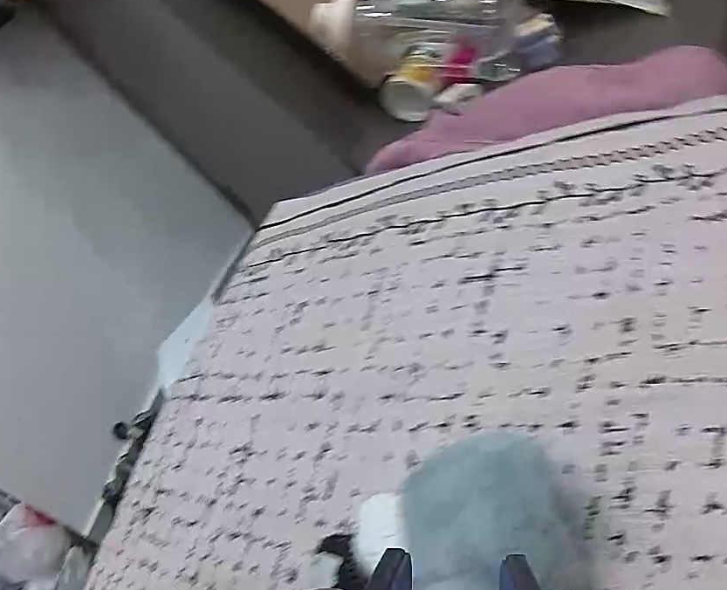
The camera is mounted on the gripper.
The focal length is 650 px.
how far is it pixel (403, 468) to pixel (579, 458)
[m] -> Just about 0.114 m.
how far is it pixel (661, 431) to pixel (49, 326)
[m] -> Just about 1.449 m.
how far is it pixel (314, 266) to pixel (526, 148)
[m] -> Just about 0.206 m.
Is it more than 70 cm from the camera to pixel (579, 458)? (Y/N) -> N.
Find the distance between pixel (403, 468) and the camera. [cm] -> 37.3 cm or so.
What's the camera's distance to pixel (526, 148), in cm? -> It's roughly 49.0 cm from the lens.
